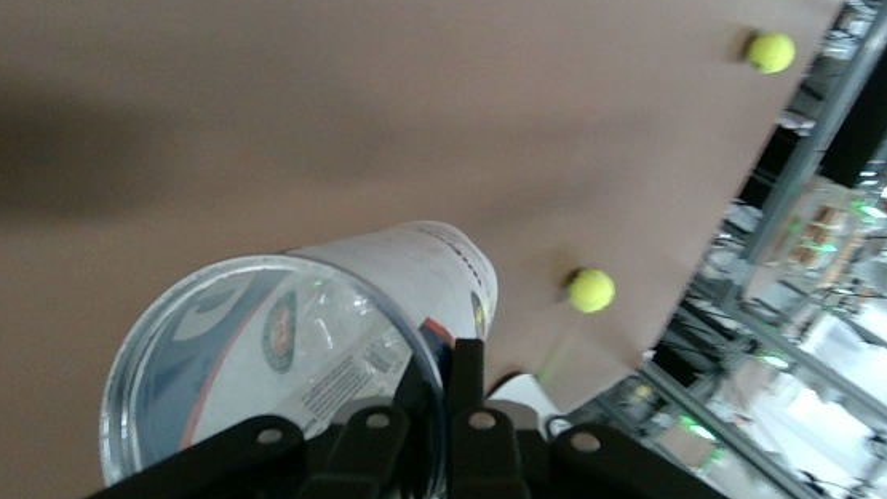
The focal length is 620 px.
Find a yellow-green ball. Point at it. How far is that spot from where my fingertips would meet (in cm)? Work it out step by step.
Where the fingertips would meet: pixel (447, 398), depth ≈ 16.4 cm
Yellow-green ball: pixel (593, 288), depth ≈ 96.8 cm
Forward = object depth - fingertip depth = 96.8 - 16.4 = 80.4 cm
Right of the fingertips ≈ 17.8 cm
Down from the fingertips ≈ 13.3 cm
Straight-line distance = √(forward² + right² + down²) = √(80.4² + 17.8² + 13.3²) = 83.4 cm
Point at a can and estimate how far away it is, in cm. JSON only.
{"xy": [298, 333], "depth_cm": 21.7}
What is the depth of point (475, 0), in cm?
53.5
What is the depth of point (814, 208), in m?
2.110
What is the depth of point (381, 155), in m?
0.547
